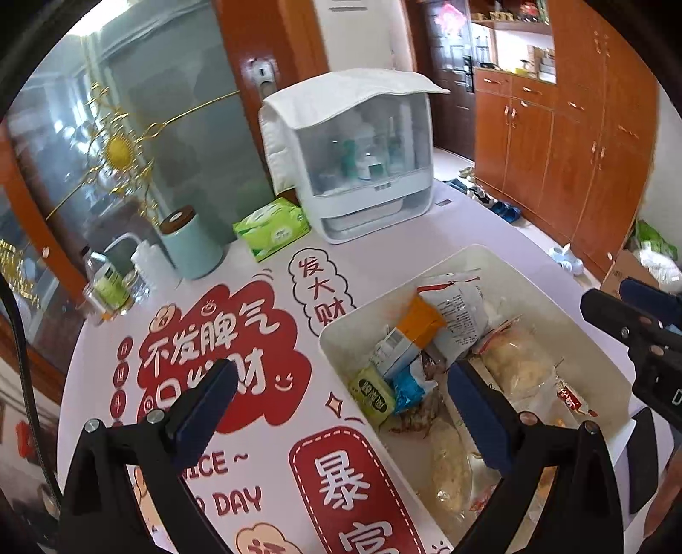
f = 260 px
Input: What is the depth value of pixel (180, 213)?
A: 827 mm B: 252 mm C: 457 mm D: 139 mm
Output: C
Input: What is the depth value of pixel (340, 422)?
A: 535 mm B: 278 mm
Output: B
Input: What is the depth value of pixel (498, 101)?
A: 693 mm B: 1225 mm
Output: B
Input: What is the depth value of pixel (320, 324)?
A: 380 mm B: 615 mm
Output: A
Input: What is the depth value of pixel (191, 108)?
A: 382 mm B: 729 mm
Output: A
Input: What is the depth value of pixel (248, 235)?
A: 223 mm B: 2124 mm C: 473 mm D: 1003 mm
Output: C
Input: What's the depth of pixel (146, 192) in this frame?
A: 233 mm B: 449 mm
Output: B
